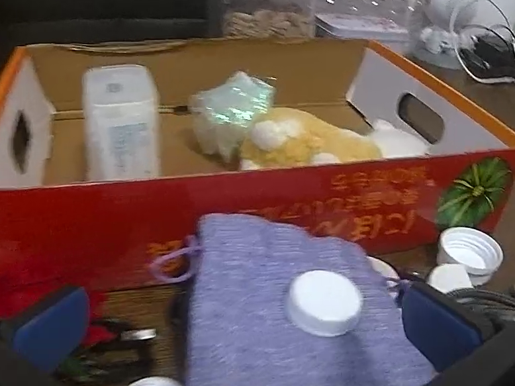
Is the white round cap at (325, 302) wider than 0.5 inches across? Yep
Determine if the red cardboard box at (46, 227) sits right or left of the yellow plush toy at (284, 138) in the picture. Left
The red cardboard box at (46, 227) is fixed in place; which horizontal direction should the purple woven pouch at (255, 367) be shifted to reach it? Left
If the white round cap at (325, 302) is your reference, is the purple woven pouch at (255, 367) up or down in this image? Down
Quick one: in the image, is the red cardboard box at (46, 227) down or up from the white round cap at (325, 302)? Up
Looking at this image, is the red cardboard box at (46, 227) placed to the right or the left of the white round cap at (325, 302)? Left
